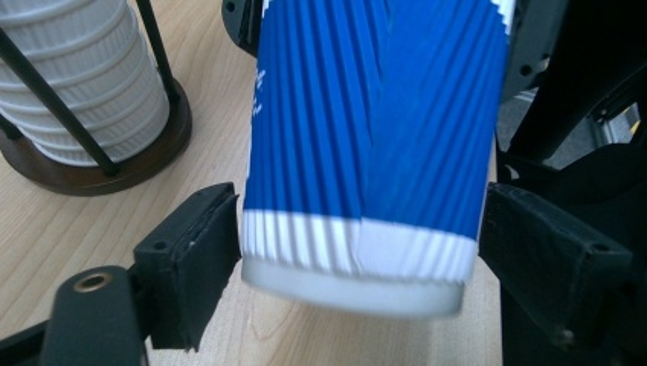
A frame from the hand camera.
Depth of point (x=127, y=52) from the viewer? About 16.0 cm from the camera.
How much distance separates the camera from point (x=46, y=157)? Looks like 19.1 cm.
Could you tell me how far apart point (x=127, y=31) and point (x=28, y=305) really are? About 14.3 cm, straight-line.
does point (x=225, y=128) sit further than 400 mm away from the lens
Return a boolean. False
